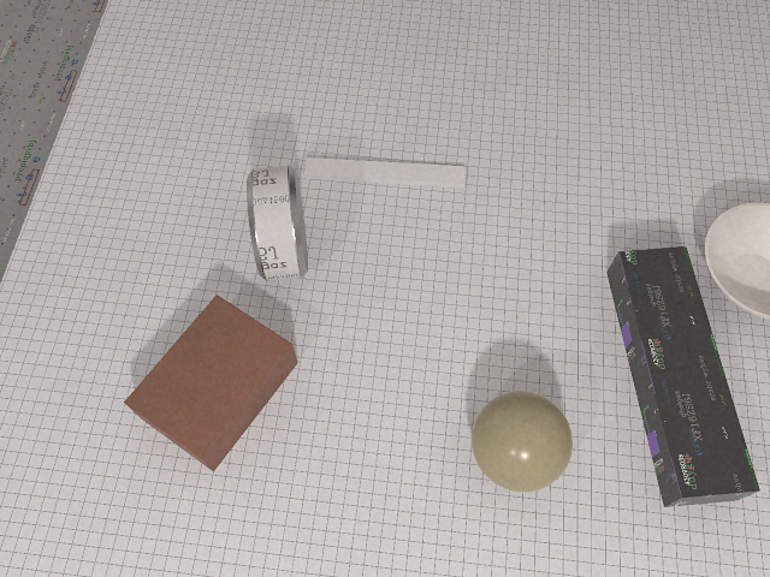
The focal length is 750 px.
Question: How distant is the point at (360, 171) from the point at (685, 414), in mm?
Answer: Around 315 millimetres

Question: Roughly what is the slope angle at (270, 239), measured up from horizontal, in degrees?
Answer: Around 46°

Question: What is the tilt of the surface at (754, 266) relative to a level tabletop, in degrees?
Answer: Around 0°

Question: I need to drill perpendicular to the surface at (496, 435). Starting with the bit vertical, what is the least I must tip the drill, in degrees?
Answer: Around 39°

